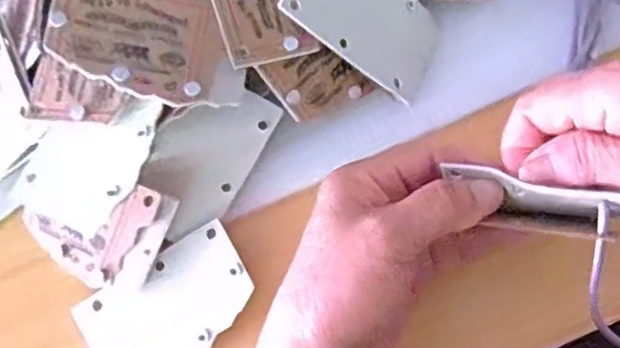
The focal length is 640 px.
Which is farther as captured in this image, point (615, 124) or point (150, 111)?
point (150, 111)

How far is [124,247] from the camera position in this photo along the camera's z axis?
337 millimetres

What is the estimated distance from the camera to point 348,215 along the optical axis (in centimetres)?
26.6

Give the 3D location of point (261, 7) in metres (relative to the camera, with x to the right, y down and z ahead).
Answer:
(-0.021, -0.079, 0.322)

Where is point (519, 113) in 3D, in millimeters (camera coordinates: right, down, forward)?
(88, -26, 263)

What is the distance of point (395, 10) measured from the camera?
1.120 feet

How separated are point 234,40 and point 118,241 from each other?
4.48 inches

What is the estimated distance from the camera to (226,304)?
32.0cm

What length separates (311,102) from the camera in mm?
336

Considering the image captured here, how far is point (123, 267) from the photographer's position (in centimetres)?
33.6

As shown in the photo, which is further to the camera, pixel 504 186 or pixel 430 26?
pixel 430 26

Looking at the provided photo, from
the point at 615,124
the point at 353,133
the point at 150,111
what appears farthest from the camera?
the point at 353,133

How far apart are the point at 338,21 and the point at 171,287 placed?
0.505 feet

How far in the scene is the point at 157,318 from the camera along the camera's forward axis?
32.9cm

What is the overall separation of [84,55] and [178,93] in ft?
0.138

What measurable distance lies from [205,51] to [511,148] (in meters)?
0.149

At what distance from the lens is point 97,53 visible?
312mm

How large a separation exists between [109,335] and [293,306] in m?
0.120

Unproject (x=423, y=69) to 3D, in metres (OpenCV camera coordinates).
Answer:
(0.063, -0.057, 0.349)

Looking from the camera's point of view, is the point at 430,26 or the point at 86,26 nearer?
the point at 86,26

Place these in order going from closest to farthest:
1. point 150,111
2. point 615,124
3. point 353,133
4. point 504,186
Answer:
point 615,124, point 504,186, point 150,111, point 353,133

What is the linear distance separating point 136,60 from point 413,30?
13.8 cm

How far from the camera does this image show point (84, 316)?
341 millimetres
